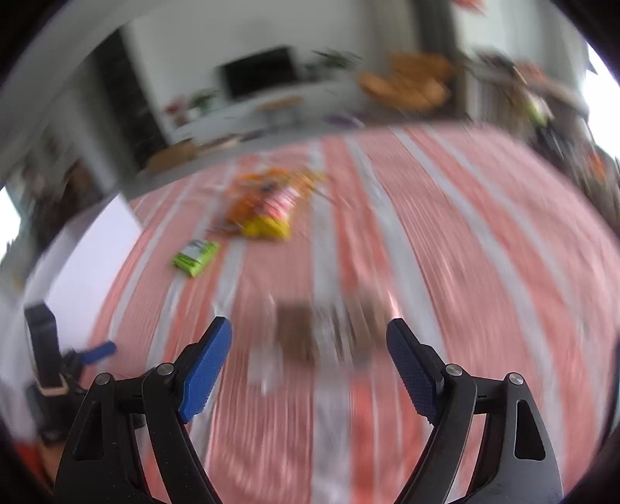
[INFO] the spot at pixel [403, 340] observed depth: 92mm.
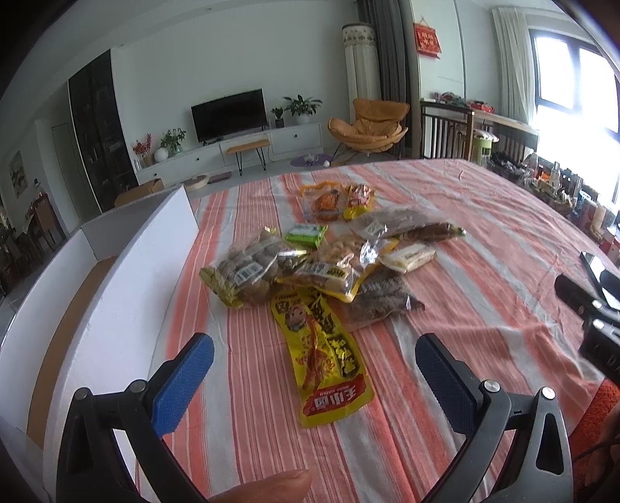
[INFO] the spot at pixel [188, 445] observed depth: 143mm.
